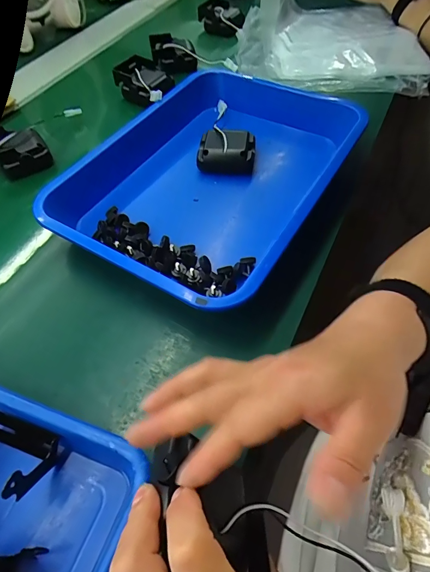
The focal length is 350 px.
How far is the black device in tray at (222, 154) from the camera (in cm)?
44.7
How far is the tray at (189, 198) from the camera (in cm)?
41.8
